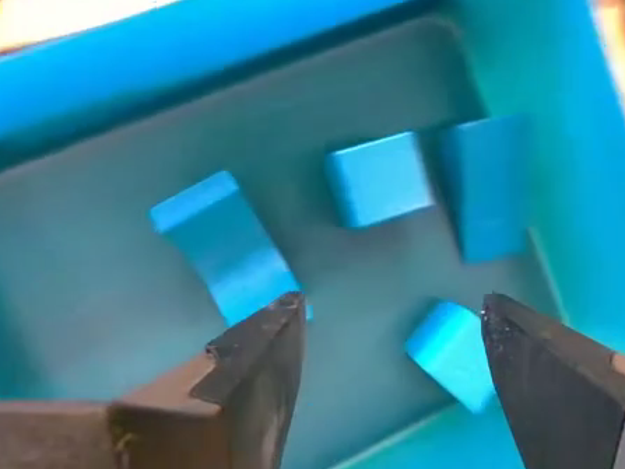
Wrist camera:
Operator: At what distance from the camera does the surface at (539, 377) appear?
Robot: roughly 0.078 m
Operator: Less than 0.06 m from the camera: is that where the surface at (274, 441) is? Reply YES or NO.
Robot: NO
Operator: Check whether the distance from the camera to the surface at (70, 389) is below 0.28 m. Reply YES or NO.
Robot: YES
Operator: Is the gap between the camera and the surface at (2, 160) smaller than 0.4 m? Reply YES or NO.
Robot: YES
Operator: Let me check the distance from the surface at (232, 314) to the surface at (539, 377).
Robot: roughly 0.113 m
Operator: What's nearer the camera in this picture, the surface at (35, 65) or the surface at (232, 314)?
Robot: the surface at (35, 65)
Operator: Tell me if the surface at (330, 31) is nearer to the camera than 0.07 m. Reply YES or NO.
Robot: NO
